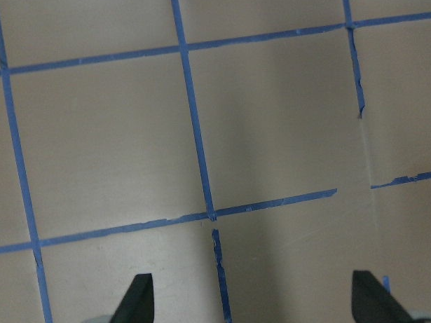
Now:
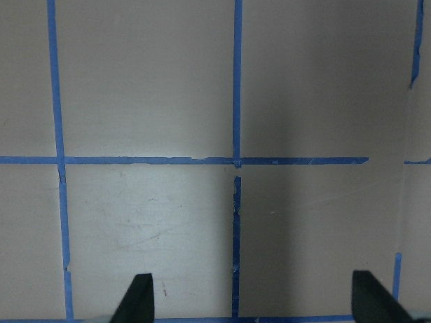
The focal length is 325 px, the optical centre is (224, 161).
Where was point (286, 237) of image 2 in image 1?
[273, 281]
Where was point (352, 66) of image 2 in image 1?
[303, 107]
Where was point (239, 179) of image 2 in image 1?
[216, 231]
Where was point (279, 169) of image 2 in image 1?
[254, 215]
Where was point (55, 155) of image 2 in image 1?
[28, 240]
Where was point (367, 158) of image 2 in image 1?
[335, 190]
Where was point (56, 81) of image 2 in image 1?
[22, 167]
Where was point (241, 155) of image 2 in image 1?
[215, 208]
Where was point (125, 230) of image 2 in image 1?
[110, 303]
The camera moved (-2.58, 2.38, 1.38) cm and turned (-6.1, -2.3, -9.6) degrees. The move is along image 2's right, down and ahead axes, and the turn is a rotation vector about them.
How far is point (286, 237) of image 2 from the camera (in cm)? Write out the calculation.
In image 1: (273, 281)
Lens distortion: small
Without the rotation = (273, 281) rotated by (6.1, 2.3, 9.6) degrees = (267, 251)
Shift in x = 267 - 286 = -19 px
Pixels from centre = 267 - 224 = 43 px
Depth = (focal length · move right - pixels from centre · move ahead) / shift = (325 · (-2.58) - 43 · 1.38) / (-19) = (-838.5 - 59.34) / (-19) = -897.84 / (-19) = 47.3 cm
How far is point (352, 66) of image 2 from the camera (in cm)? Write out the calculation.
In image 1: (303, 107)
Lens distortion: small
Without the rotation = (303, 107) rotated by (6.1, 2.3, 9.6) degrees = (330, 86)
Shift in x = 330 - 352 = -22 px
Pixels from centre = 330 - 224 = 106 px
Depth = (focal length · move right - pixels from centre · move ahead) / shift = (325 · (-2.58) - 106 · 1.38) / (-22) = (-838.5 - 146.28) / (-22) = -984.78 / (-22) = 44.8 cm
